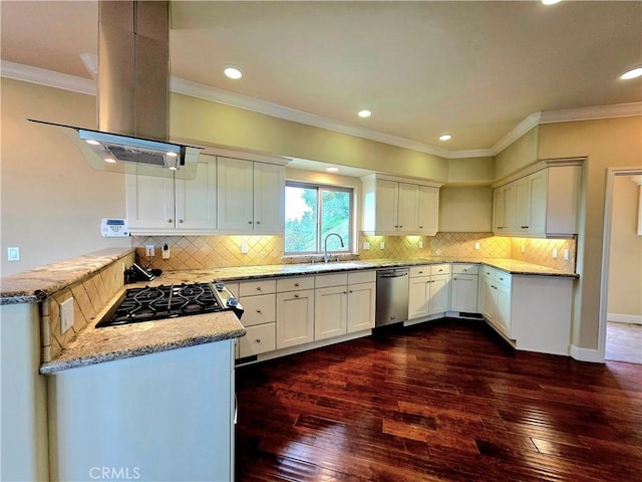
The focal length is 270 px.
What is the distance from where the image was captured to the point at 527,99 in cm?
270

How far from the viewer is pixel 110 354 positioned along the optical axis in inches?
39.9

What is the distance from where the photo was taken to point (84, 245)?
2.46 metres

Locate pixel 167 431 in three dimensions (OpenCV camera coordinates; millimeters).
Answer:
(-649, 801, 1144)

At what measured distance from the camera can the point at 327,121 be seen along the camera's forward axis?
326 centimetres

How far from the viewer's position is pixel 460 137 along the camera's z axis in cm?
375

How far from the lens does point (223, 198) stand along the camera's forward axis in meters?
2.82

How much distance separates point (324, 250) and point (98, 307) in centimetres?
272

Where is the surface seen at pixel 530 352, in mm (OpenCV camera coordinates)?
(2478, 1325, 3217)

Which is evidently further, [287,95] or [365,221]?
[365,221]

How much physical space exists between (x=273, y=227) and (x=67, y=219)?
6.02 ft

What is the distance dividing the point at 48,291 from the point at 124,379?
1.43 feet

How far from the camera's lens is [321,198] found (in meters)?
3.95

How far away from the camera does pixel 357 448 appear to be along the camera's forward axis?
1.77 m

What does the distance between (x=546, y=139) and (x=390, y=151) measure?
175cm

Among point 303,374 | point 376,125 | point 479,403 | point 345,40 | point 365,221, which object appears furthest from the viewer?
point 365,221

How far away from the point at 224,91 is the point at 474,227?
431 cm

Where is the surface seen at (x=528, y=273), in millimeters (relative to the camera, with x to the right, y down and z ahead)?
(2442, 384, 3201)

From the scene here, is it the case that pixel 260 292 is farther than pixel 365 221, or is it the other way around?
pixel 365 221

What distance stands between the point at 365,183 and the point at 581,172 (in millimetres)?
2499

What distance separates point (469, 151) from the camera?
4312 mm

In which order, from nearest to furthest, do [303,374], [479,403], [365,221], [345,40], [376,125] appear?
[345,40] < [479,403] < [303,374] < [376,125] < [365,221]

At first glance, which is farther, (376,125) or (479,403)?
(376,125)
